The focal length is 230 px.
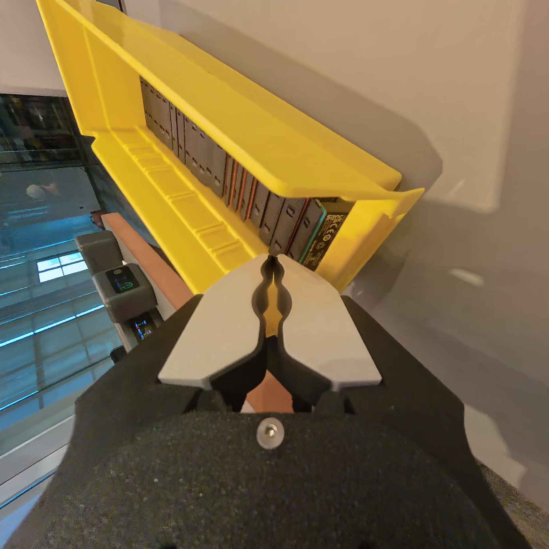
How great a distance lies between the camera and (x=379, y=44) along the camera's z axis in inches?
4.52

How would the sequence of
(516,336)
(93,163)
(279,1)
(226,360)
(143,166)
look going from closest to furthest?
(226,360), (516,336), (279,1), (143,166), (93,163)

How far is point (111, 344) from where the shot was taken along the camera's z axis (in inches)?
167.06

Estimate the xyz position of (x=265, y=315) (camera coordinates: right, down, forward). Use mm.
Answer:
(-6, 27, 151)

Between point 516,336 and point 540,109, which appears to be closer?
point 540,109

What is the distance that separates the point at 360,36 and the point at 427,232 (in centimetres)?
10.8

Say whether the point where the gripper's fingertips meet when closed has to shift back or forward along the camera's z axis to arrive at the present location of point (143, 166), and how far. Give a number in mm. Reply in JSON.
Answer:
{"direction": "forward", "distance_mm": 71}

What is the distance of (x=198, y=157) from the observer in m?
0.20

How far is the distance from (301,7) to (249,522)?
220mm

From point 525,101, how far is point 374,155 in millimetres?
60

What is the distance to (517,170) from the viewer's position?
0.316ft

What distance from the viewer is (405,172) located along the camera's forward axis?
0.13 metres

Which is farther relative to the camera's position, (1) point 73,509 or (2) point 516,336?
(2) point 516,336

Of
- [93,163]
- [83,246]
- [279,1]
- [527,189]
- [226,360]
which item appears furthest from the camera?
[93,163]

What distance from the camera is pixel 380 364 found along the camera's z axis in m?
0.07

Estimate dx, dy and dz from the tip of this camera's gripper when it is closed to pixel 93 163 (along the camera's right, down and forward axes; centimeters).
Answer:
(-323.7, -197.9, 398.0)

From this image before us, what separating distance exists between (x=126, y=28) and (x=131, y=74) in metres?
0.10

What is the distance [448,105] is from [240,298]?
127mm

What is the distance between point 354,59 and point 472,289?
5.49 inches

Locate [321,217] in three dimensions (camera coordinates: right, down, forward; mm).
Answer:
(26, -32, 127)

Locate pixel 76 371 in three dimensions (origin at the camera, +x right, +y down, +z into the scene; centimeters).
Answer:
(-327.7, 160.9, 381.8)

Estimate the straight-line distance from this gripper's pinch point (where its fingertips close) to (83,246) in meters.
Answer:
0.45

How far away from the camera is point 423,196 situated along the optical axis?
12.5cm

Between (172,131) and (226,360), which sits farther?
(172,131)

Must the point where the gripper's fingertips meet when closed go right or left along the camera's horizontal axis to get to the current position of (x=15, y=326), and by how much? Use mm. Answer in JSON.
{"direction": "left", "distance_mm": 4675}

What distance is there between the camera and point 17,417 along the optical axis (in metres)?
3.20

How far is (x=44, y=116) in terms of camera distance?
11.757ft
